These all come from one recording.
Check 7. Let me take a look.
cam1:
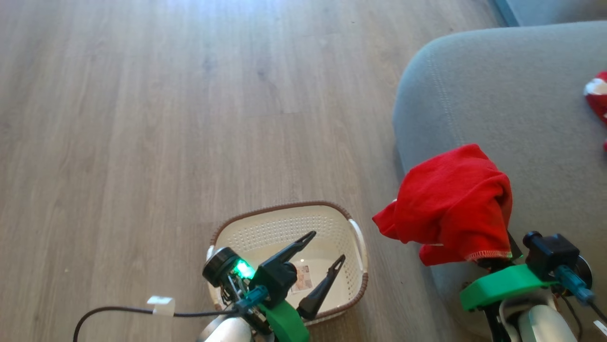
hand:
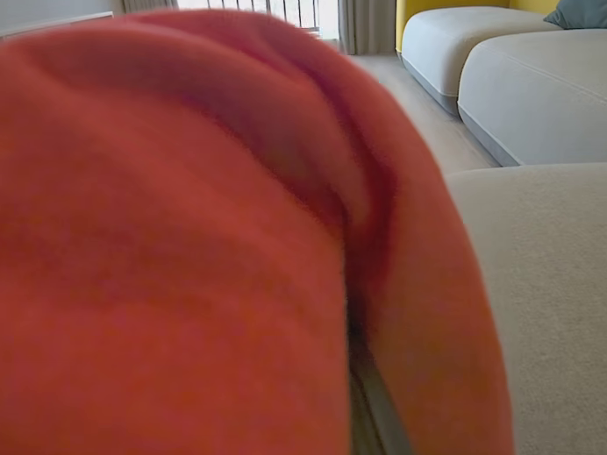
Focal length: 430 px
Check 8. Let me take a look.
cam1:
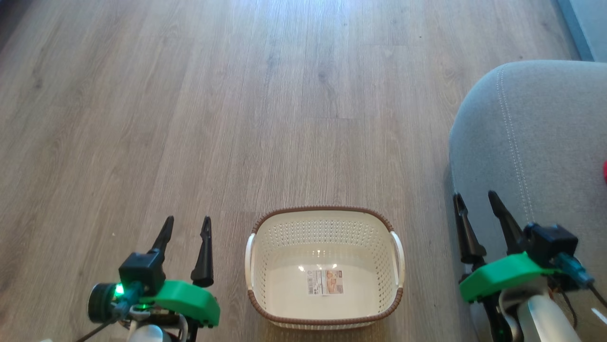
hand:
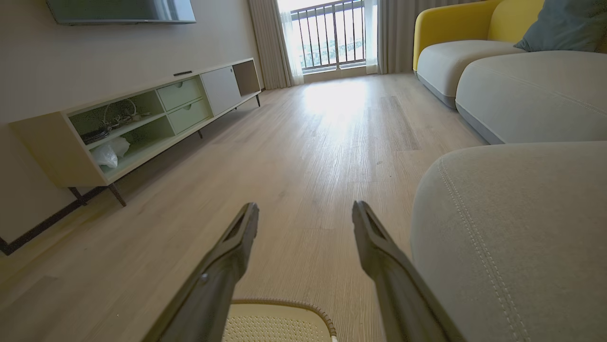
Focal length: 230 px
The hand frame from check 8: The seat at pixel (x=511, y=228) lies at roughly 0.27 m from the camera.
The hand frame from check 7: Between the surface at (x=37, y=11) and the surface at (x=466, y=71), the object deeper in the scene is the surface at (x=37, y=11).
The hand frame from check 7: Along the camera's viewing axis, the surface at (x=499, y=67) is 1.21 m out.
